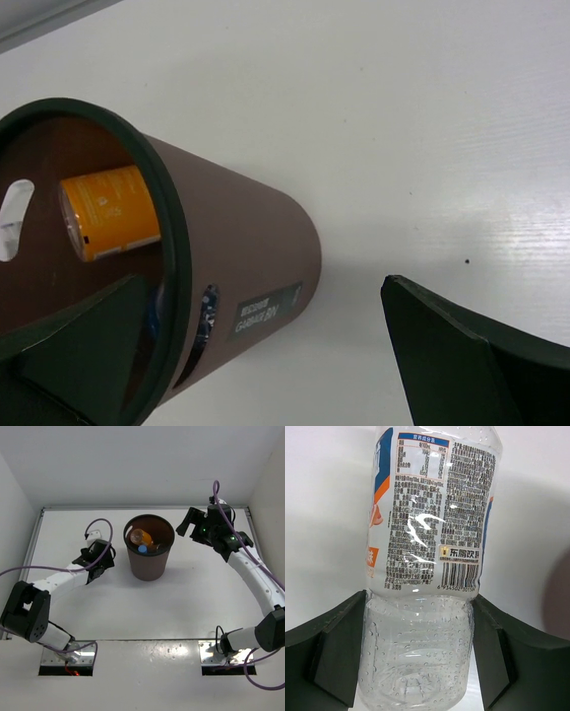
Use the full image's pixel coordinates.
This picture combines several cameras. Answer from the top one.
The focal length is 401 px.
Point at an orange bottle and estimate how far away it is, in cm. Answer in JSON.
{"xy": [111, 216], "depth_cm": 27.7}
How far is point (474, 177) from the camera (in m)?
0.342
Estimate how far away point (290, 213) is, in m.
0.356
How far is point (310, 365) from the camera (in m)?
0.403
